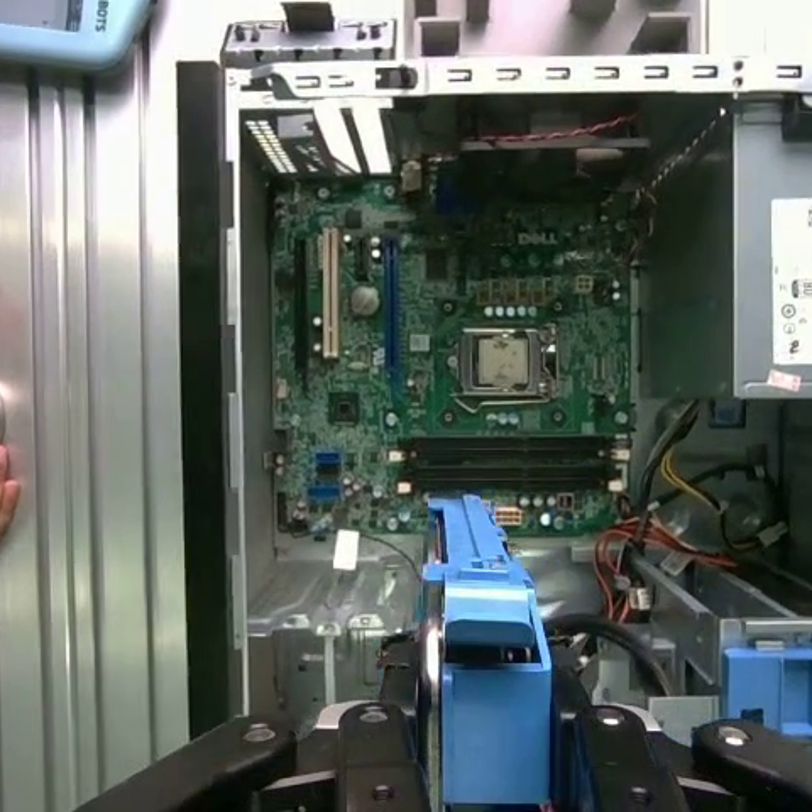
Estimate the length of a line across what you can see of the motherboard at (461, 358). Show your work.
True size: about 24.5 cm
Endpoints: (274, 355), (631, 361)
Size in pixels = sqrt((631 - 274)^2 + (361 - 355)^2) = 357 px
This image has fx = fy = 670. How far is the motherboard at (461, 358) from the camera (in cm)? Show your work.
Depth = focal length * true size / size in pixels = 670 * 24.5 / 357 = 46.0 cm
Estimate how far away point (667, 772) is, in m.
0.09
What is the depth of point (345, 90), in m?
0.30
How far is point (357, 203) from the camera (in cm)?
45.8
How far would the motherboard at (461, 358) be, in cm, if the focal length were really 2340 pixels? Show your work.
Depth = focal length * true size / size in pixels = 2340 * 24.5 / 357 = 160.6 cm
